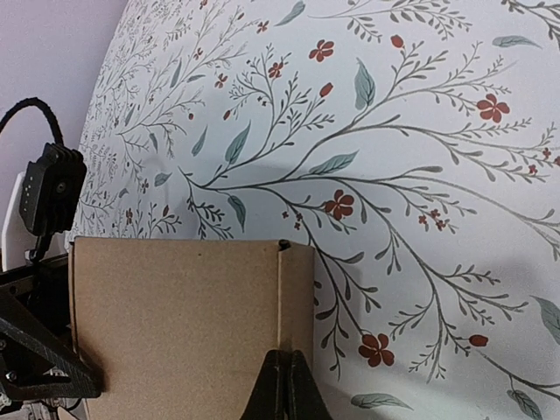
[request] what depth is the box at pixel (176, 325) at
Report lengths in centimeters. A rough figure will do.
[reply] It's about 10 cm away.
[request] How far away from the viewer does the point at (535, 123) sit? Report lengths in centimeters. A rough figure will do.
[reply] Maybe 9 cm.
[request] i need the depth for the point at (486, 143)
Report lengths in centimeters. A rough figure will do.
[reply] The camera is 11 cm from the point at (486, 143).
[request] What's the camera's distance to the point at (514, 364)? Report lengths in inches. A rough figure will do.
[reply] The camera is 3 in from the point at (514, 364).
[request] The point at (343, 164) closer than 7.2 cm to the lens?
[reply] no
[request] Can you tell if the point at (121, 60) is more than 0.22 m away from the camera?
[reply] yes
